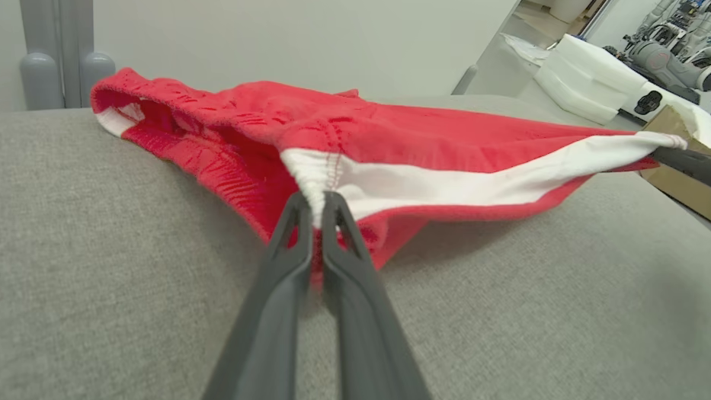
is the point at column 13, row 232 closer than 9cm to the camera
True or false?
False.
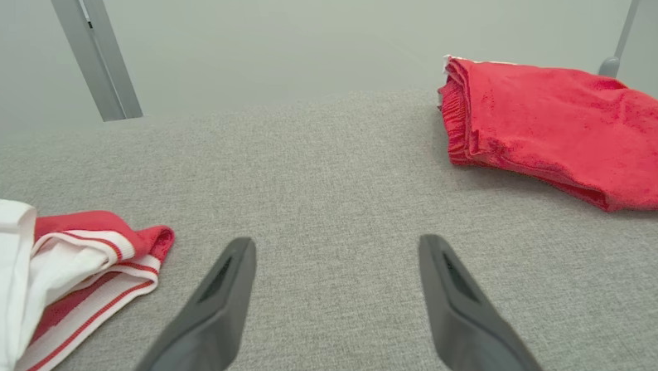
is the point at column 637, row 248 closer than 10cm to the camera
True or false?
False.
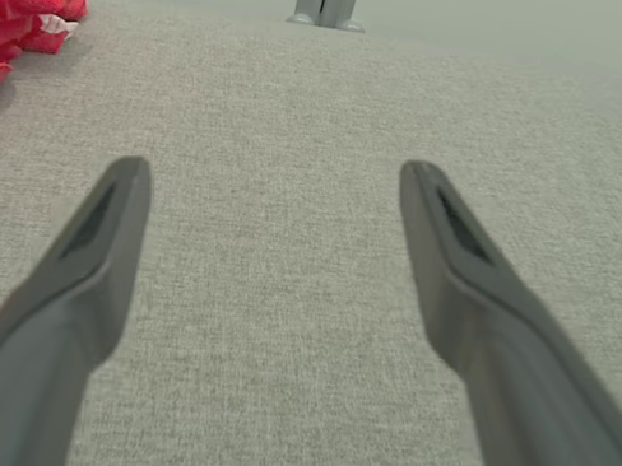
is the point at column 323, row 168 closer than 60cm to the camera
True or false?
True.
